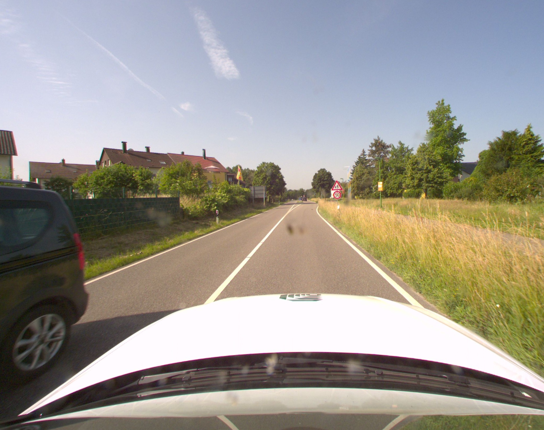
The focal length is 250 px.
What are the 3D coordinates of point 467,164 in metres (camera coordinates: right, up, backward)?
(40.62, 10.29, -48.58)

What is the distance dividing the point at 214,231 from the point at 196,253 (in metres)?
5.60

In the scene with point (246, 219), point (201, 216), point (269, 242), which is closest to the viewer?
point (269, 242)

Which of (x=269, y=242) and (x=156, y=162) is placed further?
(x=156, y=162)

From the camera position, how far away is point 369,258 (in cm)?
626

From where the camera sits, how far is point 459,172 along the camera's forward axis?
141ft

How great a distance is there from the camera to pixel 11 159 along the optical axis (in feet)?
107

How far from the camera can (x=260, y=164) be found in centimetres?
6446

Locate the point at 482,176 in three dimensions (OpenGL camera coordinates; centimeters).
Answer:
(3041, 542, -3368)

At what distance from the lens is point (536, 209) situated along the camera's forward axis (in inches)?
398

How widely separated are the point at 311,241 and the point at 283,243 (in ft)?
3.44

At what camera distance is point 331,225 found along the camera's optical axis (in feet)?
44.1

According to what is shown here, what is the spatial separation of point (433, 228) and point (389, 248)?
1.29 metres

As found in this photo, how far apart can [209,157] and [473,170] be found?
56036 mm

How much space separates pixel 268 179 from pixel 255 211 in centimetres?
3125

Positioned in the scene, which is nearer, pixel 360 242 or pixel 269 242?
pixel 360 242

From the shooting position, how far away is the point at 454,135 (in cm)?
4214

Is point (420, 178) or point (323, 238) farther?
point (420, 178)

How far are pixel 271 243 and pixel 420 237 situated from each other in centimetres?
466

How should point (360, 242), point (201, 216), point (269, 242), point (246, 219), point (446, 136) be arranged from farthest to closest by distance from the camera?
point (446, 136) > point (246, 219) > point (201, 216) > point (269, 242) > point (360, 242)

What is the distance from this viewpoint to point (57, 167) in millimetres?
60014

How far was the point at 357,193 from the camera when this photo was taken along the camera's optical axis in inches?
2234

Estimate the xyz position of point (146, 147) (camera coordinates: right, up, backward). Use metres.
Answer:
(-24.84, 13.28, -52.34)
